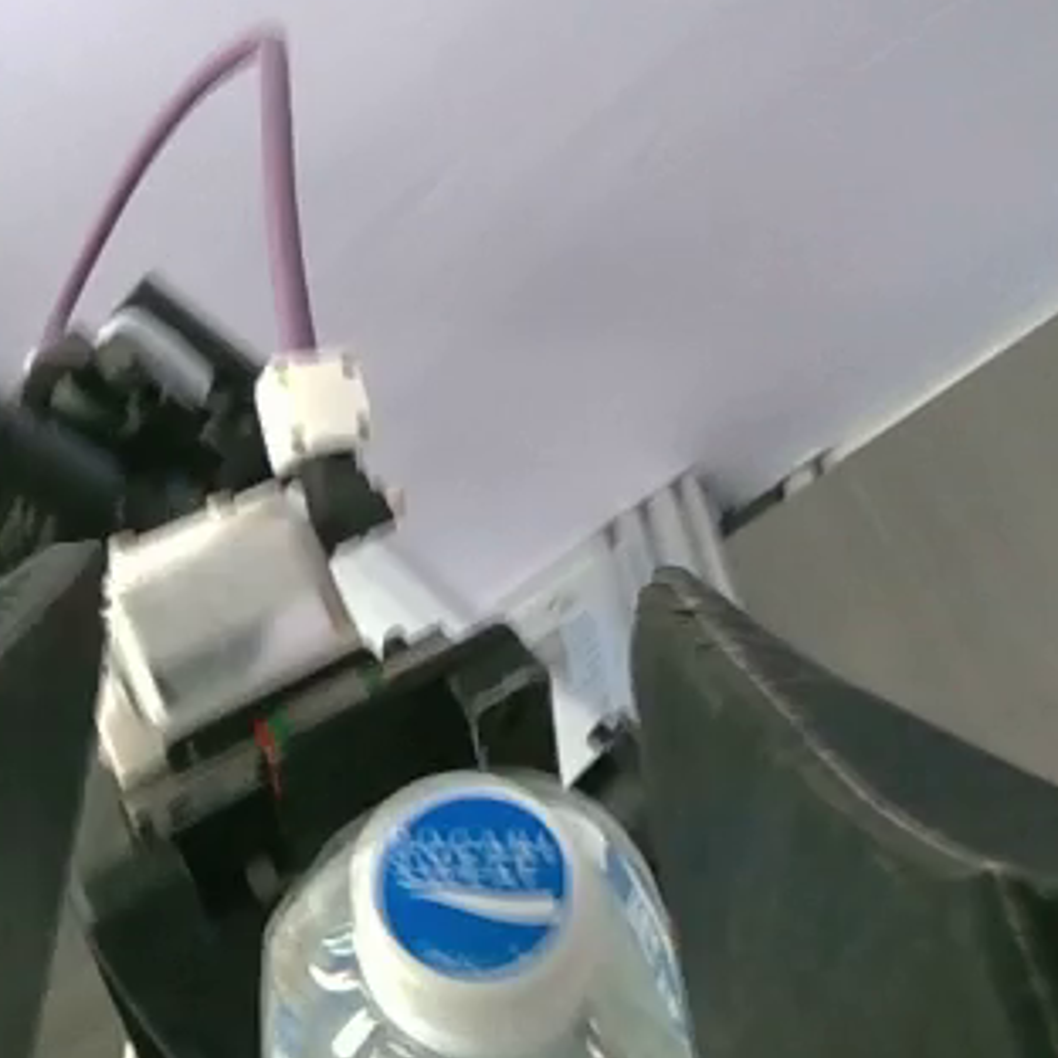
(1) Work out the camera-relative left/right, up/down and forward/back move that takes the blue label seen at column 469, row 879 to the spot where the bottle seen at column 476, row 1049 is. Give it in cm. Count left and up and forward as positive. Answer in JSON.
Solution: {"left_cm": -0.1, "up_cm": -2.1, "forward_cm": -0.3}
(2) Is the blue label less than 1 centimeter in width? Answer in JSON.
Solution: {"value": false}
